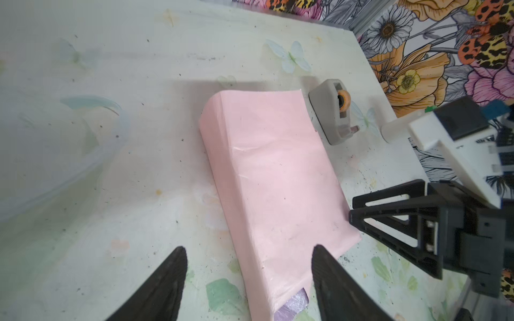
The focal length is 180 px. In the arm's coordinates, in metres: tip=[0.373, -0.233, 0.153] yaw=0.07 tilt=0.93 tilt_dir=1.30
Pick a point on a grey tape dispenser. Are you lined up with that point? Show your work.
Grey tape dispenser: at (331, 111)
Going straight down, the gripper lands at: (199, 245)
Gap right in the image ≈ 0.226 m
Gap up in the image ≈ 0.218 m
Image right, in the arm's axes = (cos(yaw), sin(yaw)) = (cos(0.07), sin(0.07)) = (0.998, 0.070)
Image up, in the arm's axes = (-sin(yaw), cos(yaw)) = (-0.070, 0.998)
Move = gap right × image right + gap up × image up = 0.226 × (0.998, 0.070) + 0.218 × (-0.070, 0.998) = (0.210, 0.233) m
Target = tip + move = (0.373, -0.233) + (0.210, 0.233) = (0.583, 0.000) m
Length of the move = √(0.210² + 0.233²) = 0.314 m
Lined up (within 0.02 m)? 0.314 ≥ 0.02, so no
